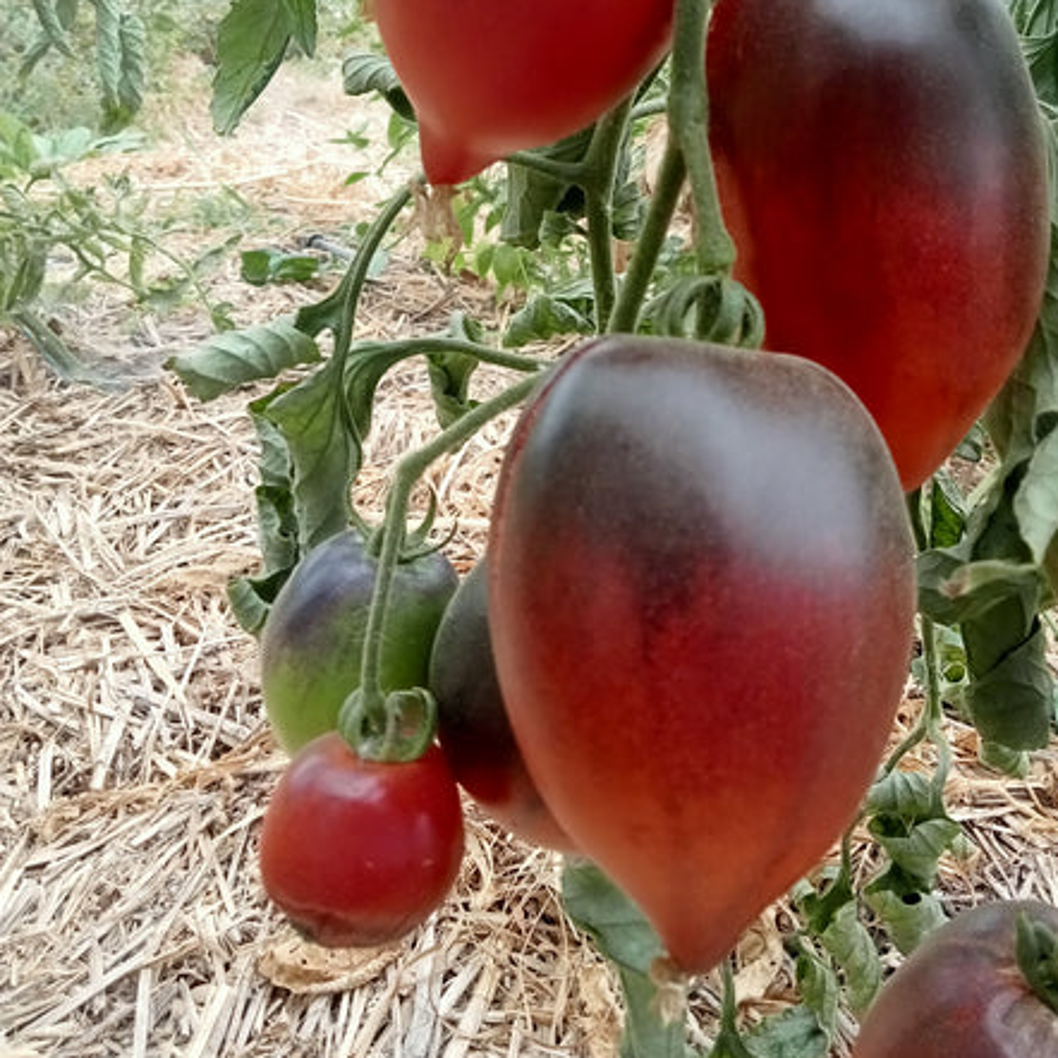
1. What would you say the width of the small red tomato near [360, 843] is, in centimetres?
3.7cm
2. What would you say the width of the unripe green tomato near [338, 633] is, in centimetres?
3.1cm
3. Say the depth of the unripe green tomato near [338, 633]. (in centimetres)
41.3cm
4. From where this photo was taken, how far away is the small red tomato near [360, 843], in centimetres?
37.5cm
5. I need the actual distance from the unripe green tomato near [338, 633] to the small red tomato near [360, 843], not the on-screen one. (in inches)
2.0in
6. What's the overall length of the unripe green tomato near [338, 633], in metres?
0.046m
